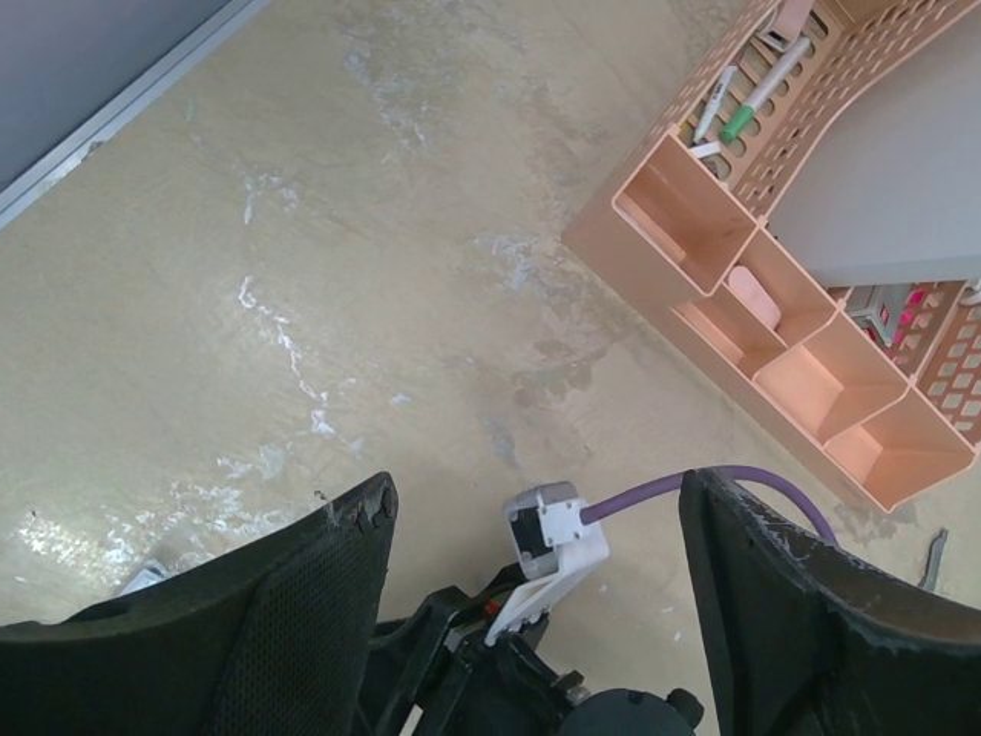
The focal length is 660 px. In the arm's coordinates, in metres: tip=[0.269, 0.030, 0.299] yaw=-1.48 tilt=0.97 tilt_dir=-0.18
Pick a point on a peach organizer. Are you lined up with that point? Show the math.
Peach organizer: at (917, 420)
Where the gripper would land, going straight down: (401, 450)
Error right in the picture ≈ 0.365 m
Error up in the picture ≈ 0.023 m
Picture right, in the arm's axes = (cos(yaw), sin(yaw)) = (cos(-1.48), sin(-1.48)) = (0.091, -0.996)
Picture up, in the arm's axes = (-sin(yaw), cos(yaw)) = (0.996, 0.091)
Move = error right × picture right + error up × picture up = 0.365 × (0.091, -0.996) + 0.023 × (0.996, 0.091) = (0.056, -0.361) m
New position = tip + move = (0.269, 0.030) + (0.056, -0.361) = (0.325, -0.331) m
Distance to move = √(0.056² + (-0.361)²) = 0.365 m
Lined up (within 0.02 m)? 0.365 ≥ 0.02, so no
